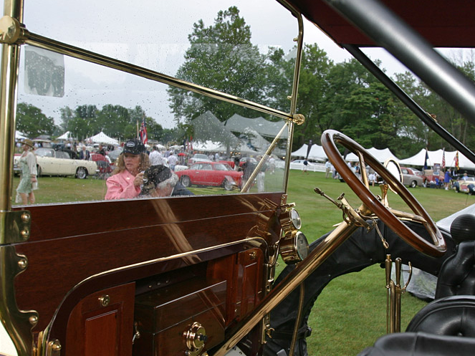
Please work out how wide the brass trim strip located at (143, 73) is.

0.02 m

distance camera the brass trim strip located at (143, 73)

1.35 m

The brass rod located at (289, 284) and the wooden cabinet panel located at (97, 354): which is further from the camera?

the brass rod

